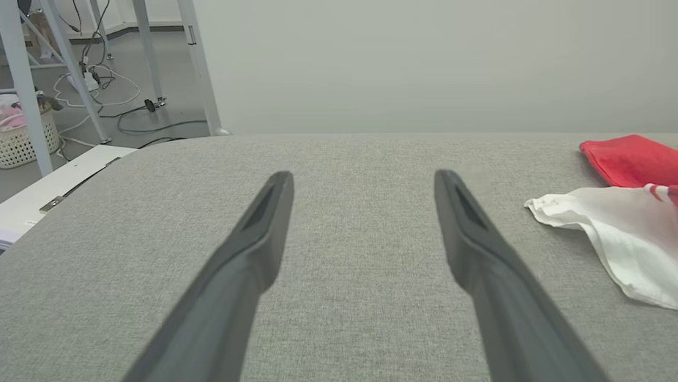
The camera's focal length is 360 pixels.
(1) Report the depth value at the white basket seen at (12, 144).
[A] 38 cm [B] 109 cm [C] 65 cm [D] 22 cm
Solution: [B]
(2) Who is nearer to the camera, the surface at (247, 28) or the surface at (624, 302)?
[A] the surface at (624, 302) [B] the surface at (247, 28)
Solution: [A]
(3) I want to know how far the surface at (13, 199) is from the camera.
[A] 37 cm [B] 70 cm
Solution: [B]
(4) Depth of the surface at (133, 97) from the viewer?
[A] 739 cm [B] 163 cm [C] 76 cm [D] 347 cm
Solution: [B]
(5) Between the surface at (83, 164) and the surface at (644, 83), which is nearer the lens?
[A] the surface at (644, 83) [B] the surface at (83, 164)
Solution: [A]
(6) What's the depth of the surface at (71, 281) in this frame?
[A] 8 cm [B] 28 cm [C] 15 cm
Solution: [B]
(7) What's the distance between the surface at (644, 83) and the white basket seen at (12, 144)?
[A] 164 cm [B] 97 cm
Solution: [A]
